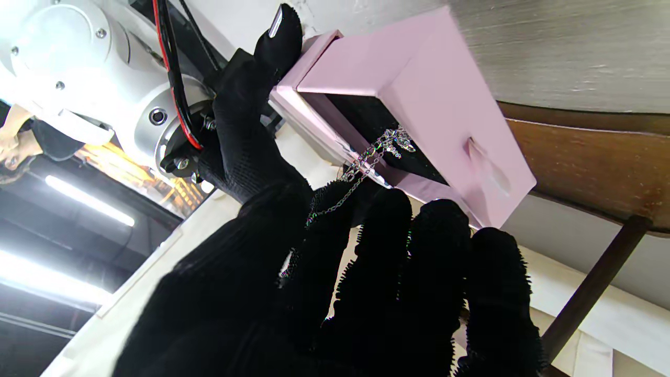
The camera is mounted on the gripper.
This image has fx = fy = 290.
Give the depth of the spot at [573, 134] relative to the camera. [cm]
21.4 centimetres.
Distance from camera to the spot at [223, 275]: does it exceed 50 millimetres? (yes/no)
Yes.
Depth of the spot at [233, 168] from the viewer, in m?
0.173 metres.
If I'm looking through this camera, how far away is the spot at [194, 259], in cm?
7.6 centimetres.
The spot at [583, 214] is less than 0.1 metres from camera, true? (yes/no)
No.
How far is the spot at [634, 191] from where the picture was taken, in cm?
21.5 centimetres.
